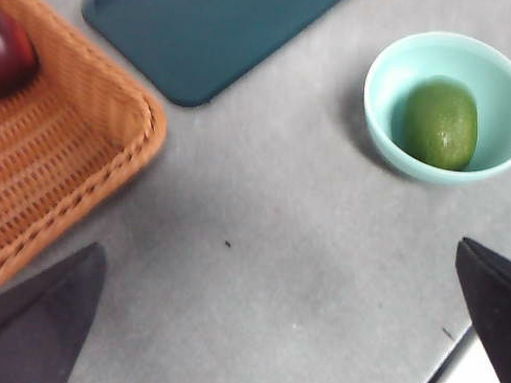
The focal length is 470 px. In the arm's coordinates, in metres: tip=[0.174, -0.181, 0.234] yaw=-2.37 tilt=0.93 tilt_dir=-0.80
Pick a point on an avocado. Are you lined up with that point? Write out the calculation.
Avocado: pixel (443, 122)
Spot straight below the gripper: (289, 370)
Gap right in the picture ≈ 0.114 m
Gap up in the picture ≈ 0.154 m
Picture right, in the arm's axes = (cos(yaw), sin(yaw)) = (cos(-2.37), sin(-2.37)) = (-0.717, -0.697)
Picture up, in the arm's axes = (-sin(yaw), cos(yaw)) = (0.697, -0.717)
Move = gap right · picture right + gap up · picture up = 0.114 · (-0.717, -0.697) + 0.154 · (0.697, -0.717) = (0.026, -0.190) m
Target = tip + move = (0.174, -0.181) + (0.026, -0.190) = (0.200, -0.371) m
Length of the move = √(0.026² + (-0.190)²) = 0.192 m
Lined up (within 0.02 m)? 0.192 ≥ 0.02, so no
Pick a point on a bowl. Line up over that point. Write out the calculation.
Bowl: pixel (390, 76)
Spot straight below the gripper: (289, 370)
Gap right in the picture ≈ 0.089 m
Gap up in the picture ≈ 0.223 m
Picture right, in the arm's axes = (cos(yaw), sin(yaw)) = (cos(-2.37), sin(-2.37)) = (-0.717, -0.697)
Picture up, in the arm's axes = (-sin(yaw), cos(yaw)) = (0.697, -0.717)
Move = gap right · picture right + gap up · picture up = 0.089 · (-0.717, -0.697) + 0.223 · (0.697, -0.717) = (0.092, -0.222) m
Target = tip + move = (0.174, -0.181) + (0.092, -0.222) = (0.266, -0.403) m
Length of the move = √(0.092² + (-0.222)²) = 0.240 m
Lined up before moving (within 0.02 m)? 0.240 ≥ 0.02, so no
